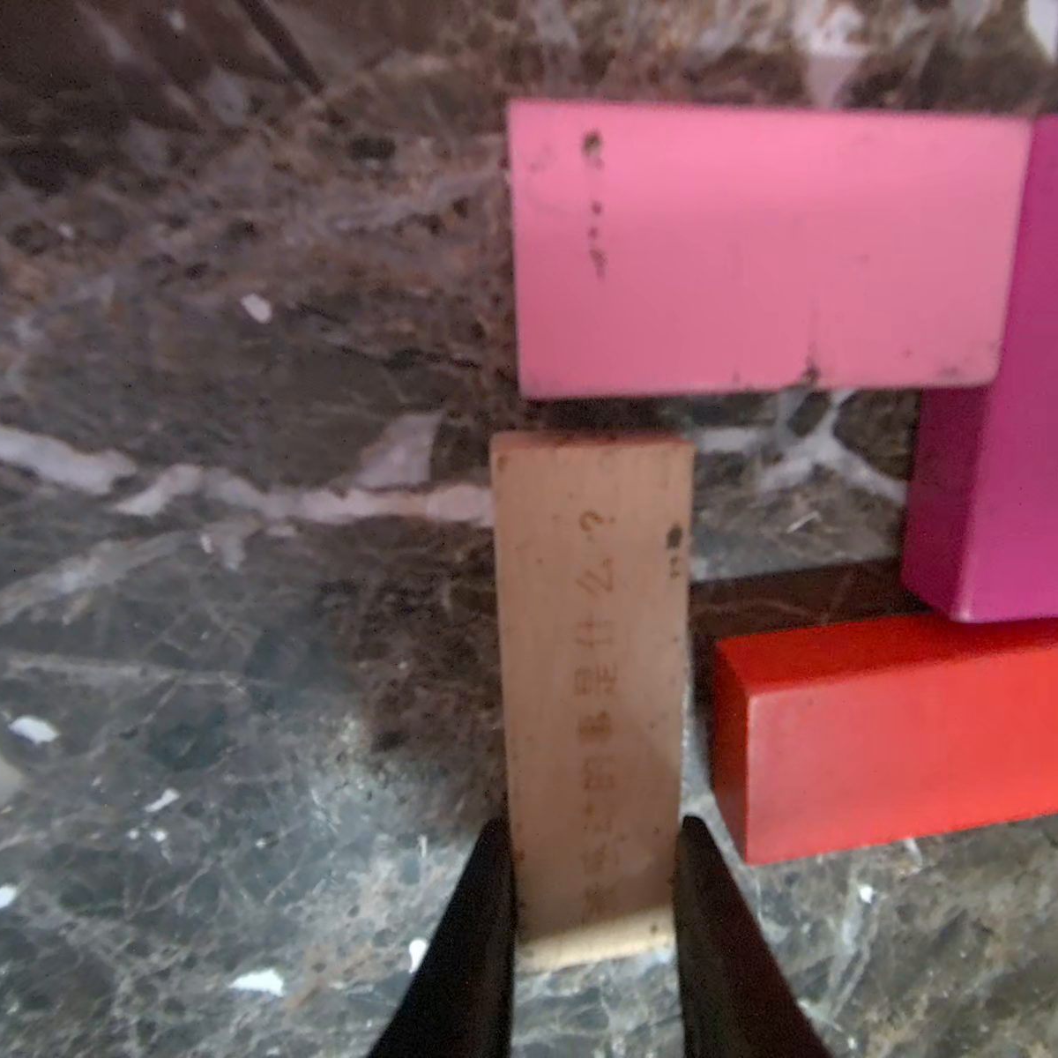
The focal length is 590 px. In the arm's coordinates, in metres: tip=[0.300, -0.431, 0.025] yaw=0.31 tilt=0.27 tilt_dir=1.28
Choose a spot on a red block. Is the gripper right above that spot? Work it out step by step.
Red block: at (912, 725)
Where the gripper would land: (594, 849)
Offset right in the image ≈ 0.046 m
Offset up in the image ≈ 0.023 m
Image right, in the arm's axes = (cos(yaw), sin(yaw)) = (cos(0.31), sin(0.31)) = (0.952, 0.305)
Image up, in the arm's axes = (-sin(yaw), cos(yaw)) = (-0.305, 0.952)
Move = offset right × image right + offset up × image up = 0.046 × (0.952, 0.305) + 0.023 × (-0.305, 0.952) = (0.037, 0.036) m
Target = tip + move = (0.300, -0.431) + (0.037, 0.036) = (0.337, -0.395) m
Distance to move = √(0.037² + 0.036²) = 0.052 m
Lined up (within 0.02 m)? 0.052 ≥ 0.02, so no
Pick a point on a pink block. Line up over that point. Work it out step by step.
Pink block: at (741, 248)
Where the gripper would land: (594, 849)
Offset right in the image ≈ 0.015 m
Offset up in the image ≈ 0.083 m
Image right, in the arm's axes = (cos(yaw), sin(yaw)) = (cos(0.31), sin(0.31)) = (0.952, 0.305)
Image up, in the arm's axes = (-sin(yaw), cos(yaw)) = (-0.305, 0.952)
Move = offset right × image right + offset up × image up = 0.015 × (0.952, 0.305) + 0.083 × (-0.305, 0.952) = (-0.011, 0.084) m
Target = tip + move = (0.300, -0.431) + (-0.011, 0.084) = (0.289, -0.347) m
Distance to move = √((-0.011)² + 0.084²) = 0.085 m
Lined up to begin with (within 0.02 m)? 0.085 ≥ 0.02, so no
